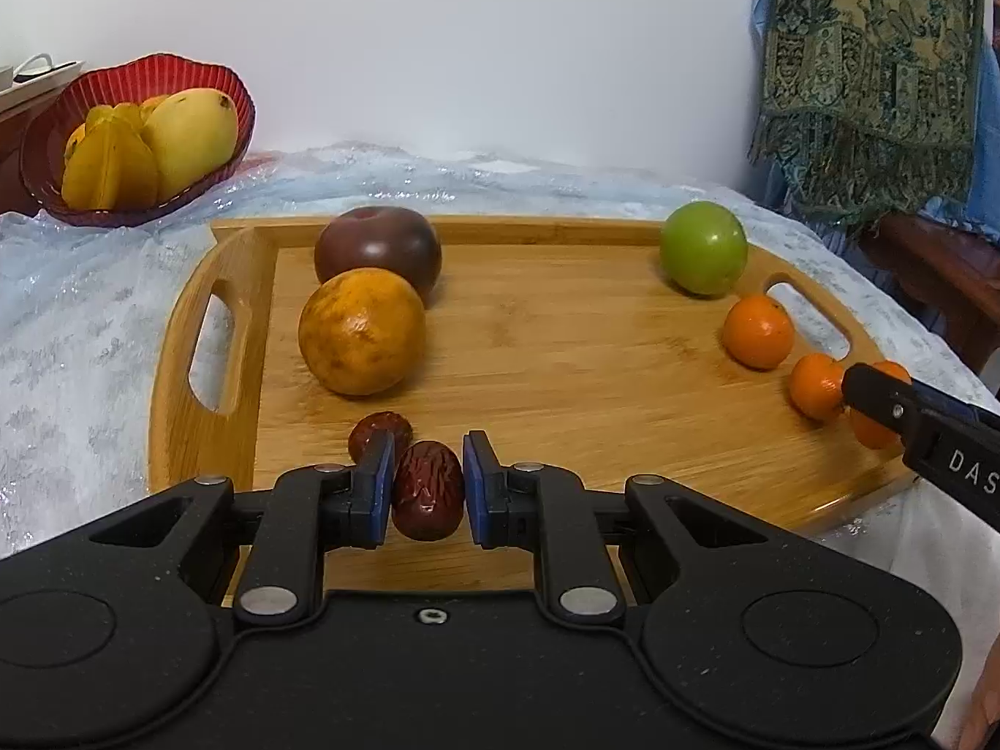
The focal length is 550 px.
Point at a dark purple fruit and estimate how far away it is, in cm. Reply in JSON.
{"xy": [387, 237], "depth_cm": 26.3}
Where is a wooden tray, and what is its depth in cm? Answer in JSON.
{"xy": [562, 343], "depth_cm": 27.1}
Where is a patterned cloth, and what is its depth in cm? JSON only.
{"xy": [842, 16], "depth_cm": 49.6}
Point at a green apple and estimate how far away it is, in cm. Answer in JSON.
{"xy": [704, 240], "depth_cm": 29.7}
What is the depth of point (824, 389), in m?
0.215
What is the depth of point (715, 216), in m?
0.299
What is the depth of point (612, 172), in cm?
66.2
